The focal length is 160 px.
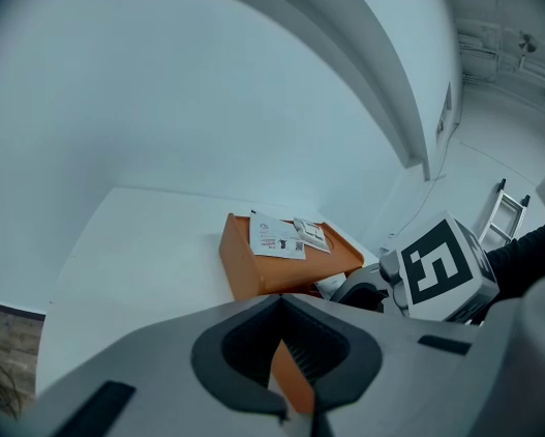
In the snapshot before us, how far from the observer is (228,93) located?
34.3cm

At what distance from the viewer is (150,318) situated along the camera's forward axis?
13.7 centimetres

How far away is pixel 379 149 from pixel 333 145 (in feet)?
1.43

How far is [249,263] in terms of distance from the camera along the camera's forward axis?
183 millimetres

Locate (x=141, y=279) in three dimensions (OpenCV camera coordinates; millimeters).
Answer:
(-180, 82, 171)

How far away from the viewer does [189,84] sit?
288 mm

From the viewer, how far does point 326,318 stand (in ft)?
0.23

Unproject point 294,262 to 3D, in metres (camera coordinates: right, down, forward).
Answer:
(0.030, 0.062, 0.213)

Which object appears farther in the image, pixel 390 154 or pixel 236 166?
pixel 390 154

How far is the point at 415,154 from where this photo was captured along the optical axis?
1.03 metres

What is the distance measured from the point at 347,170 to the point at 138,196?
85.6 cm

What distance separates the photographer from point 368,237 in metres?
1.38

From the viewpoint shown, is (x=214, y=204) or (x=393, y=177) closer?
(x=214, y=204)

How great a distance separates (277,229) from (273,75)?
449 millimetres

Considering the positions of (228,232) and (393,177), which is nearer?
(228,232)

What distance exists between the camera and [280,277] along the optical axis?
181mm

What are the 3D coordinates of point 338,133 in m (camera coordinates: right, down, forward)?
(0.280, -0.366, 0.585)

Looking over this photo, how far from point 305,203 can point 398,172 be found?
1.05 m

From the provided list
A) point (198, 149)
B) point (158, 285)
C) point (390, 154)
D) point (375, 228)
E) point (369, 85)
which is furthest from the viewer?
point (375, 228)

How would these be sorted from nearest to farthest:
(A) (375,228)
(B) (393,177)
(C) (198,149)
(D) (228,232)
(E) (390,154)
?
(D) (228,232)
(C) (198,149)
(E) (390,154)
(B) (393,177)
(A) (375,228)

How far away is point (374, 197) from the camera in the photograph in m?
1.05

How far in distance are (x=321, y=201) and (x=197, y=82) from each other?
2.230 ft

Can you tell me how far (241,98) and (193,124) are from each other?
14.7 cm
